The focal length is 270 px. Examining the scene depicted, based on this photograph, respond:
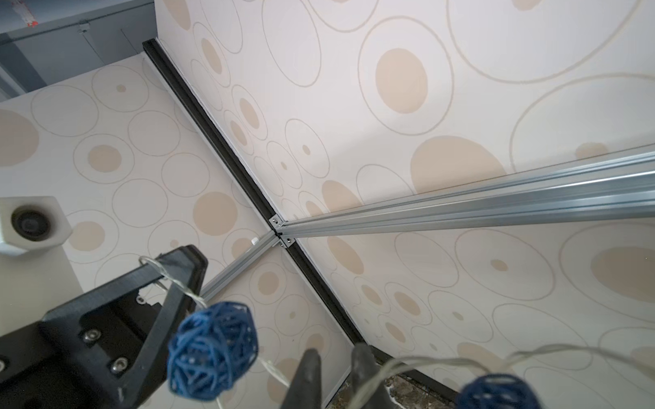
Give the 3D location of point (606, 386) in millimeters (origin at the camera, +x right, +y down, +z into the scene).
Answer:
(317, 192, 298)

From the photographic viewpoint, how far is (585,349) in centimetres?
28.4

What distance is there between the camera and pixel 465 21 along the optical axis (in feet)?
0.644

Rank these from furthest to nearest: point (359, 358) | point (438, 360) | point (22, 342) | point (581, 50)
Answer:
point (438, 360), point (581, 50), point (22, 342), point (359, 358)

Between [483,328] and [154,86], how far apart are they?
0.828m

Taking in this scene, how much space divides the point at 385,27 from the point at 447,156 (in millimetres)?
128

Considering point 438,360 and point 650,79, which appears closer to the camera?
point 650,79

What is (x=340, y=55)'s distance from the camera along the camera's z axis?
0.967 ft

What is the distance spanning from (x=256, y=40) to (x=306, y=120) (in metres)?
0.121

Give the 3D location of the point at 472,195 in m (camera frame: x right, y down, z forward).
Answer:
(0.133, -0.007, 0.244)

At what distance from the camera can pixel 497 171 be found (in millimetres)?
245

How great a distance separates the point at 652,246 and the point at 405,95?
0.222 metres

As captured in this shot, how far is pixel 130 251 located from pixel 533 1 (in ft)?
2.459

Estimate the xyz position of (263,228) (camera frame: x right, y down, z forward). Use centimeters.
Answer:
(-17.4, 6.0, 76.0)

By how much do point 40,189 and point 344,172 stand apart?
608 millimetres

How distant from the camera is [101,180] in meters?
0.603

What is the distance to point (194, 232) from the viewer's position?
26.73 inches

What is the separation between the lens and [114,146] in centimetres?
62.0

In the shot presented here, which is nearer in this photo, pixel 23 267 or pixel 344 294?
pixel 23 267

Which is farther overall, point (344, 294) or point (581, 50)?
point (344, 294)

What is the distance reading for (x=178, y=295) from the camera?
0.499ft

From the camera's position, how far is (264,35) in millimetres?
367

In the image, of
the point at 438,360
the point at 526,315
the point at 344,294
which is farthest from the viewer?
the point at 344,294
